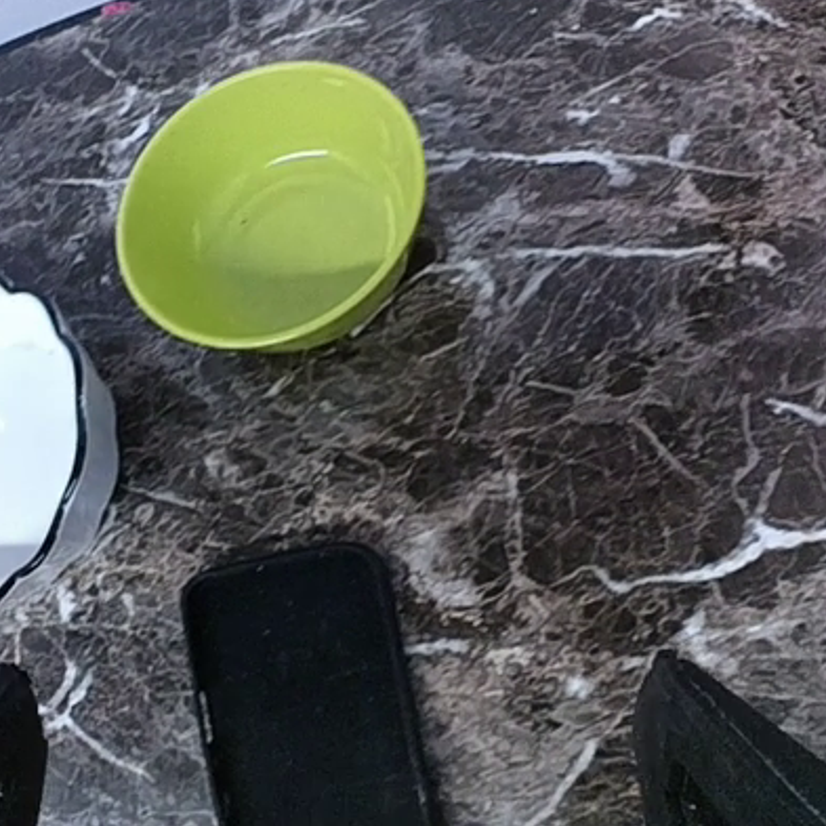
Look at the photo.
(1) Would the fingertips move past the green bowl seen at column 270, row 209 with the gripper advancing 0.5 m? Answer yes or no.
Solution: Yes
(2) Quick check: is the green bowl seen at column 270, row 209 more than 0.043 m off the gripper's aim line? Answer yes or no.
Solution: No
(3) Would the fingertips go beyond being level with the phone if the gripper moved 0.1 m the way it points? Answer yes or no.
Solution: Yes
